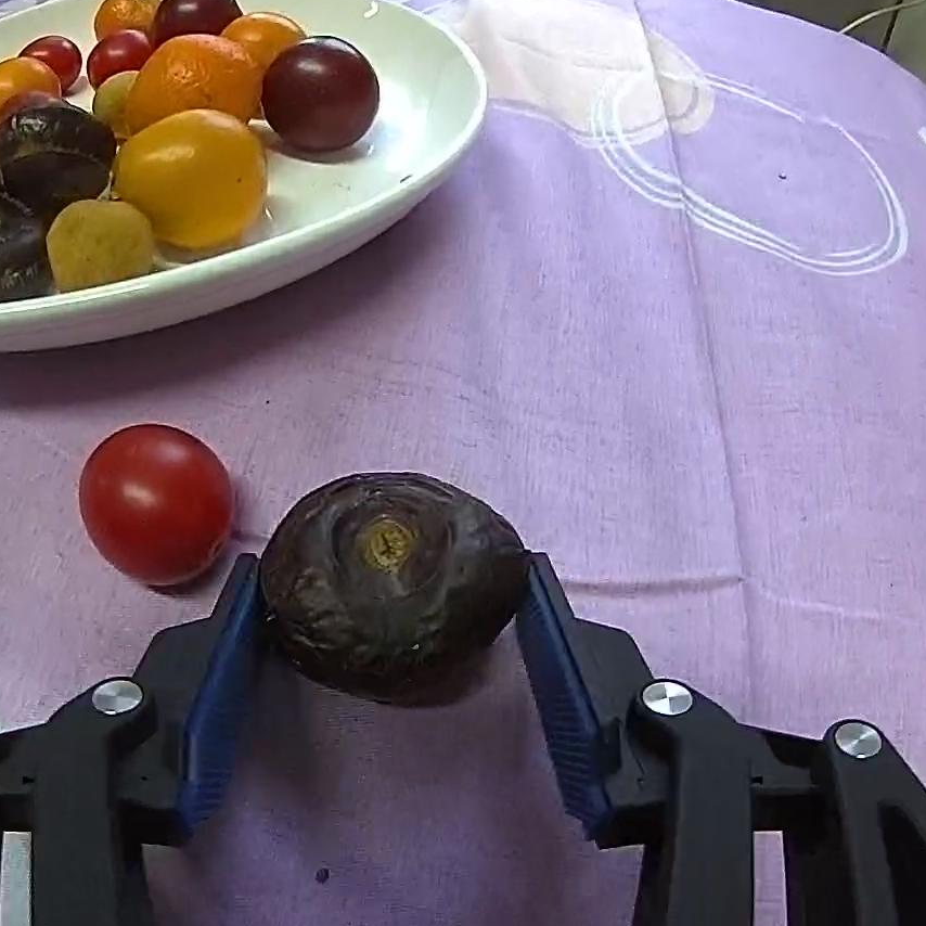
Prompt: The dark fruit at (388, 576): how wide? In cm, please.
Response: 4.1 cm

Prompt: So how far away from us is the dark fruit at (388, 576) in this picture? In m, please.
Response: 0.106 m

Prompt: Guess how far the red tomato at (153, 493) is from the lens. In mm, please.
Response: 112 mm

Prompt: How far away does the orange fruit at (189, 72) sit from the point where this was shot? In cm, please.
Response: 17.1 cm

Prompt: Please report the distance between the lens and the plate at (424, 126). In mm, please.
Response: 209 mm

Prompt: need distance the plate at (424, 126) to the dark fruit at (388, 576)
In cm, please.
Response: 15.9 cm

